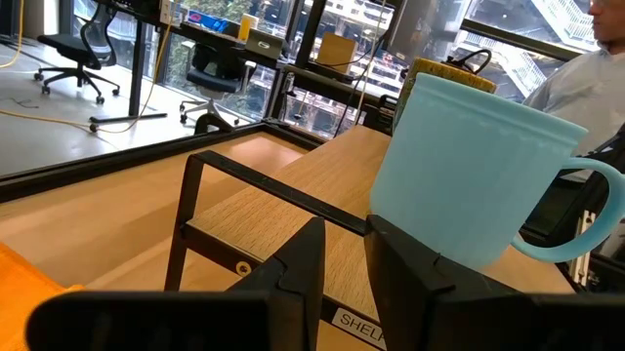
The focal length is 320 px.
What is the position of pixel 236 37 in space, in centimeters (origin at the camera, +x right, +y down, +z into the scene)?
(-51.5, -92.1, 205.6)

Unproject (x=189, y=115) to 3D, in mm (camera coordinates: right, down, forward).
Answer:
(-1201, -599, 3010)

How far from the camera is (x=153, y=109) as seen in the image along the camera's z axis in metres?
2.855

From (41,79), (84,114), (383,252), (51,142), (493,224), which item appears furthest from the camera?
(41,79)

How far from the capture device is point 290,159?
0.702 meters

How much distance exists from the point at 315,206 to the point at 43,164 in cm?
223.7

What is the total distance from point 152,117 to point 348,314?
3049 millimetres

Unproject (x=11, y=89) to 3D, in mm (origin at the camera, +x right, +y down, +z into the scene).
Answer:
(-2330, -682, 2398)

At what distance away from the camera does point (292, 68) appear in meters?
1.128

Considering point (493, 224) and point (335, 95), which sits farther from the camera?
point (335, 95)

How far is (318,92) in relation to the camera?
111.9 cm

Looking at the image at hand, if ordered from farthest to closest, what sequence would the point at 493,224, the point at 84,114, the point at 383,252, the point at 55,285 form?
the point at 84,114 → the point at 55,285 → the point at 493,224 → the point at 383,252

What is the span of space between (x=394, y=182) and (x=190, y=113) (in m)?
3.160

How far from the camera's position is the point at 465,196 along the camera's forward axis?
0.535 feet

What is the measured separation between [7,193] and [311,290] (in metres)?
0.413

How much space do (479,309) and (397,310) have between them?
0.115 ft

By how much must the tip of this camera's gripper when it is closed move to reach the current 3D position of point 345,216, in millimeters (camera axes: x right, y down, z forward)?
(1, -4, 14)

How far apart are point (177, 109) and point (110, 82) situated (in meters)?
0.588

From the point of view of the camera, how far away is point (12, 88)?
2.420m

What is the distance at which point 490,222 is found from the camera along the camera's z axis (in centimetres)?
16.5

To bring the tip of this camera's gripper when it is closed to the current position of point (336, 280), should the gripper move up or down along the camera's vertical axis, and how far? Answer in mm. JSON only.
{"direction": "down", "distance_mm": 26}

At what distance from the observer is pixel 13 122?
201.2 cm

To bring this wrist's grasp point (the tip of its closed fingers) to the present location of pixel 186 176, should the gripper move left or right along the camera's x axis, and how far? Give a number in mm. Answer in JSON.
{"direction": "left", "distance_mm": 65}

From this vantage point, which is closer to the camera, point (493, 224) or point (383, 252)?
point (383, 252)

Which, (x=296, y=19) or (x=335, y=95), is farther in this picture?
(x=296, y=19)

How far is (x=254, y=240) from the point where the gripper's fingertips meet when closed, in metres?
0.056

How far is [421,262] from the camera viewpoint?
0.071 meters
